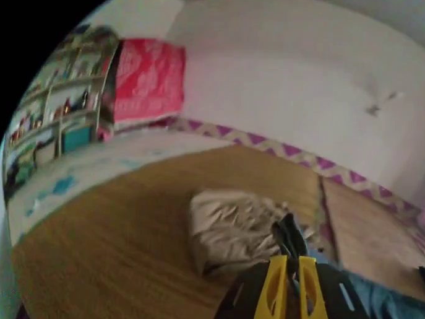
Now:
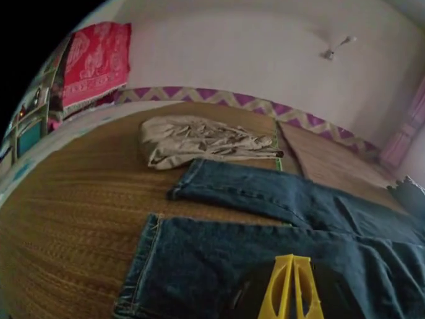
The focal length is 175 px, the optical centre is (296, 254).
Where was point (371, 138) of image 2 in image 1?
[410, 198]
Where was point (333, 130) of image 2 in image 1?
[373, 188]
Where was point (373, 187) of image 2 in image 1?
[405, 270]
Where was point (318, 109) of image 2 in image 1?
[361, 168]
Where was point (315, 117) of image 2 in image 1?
[357, 174]
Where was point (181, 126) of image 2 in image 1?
[229, 206]
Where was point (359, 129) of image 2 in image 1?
[399, 189]
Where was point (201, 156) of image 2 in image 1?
[246, 264]
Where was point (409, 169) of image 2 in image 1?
out of view
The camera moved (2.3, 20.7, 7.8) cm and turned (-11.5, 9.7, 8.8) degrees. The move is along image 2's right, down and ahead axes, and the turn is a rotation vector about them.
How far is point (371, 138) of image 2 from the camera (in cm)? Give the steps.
In image 1: (410, 198)
Lens distortion: too large to triangulate
Depth ≈ 199.6 cm
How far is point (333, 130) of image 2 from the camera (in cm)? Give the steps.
In image 1: (373, 188)
Lens distortion: too large to triangulate
Depth ≈ 188.9 cm
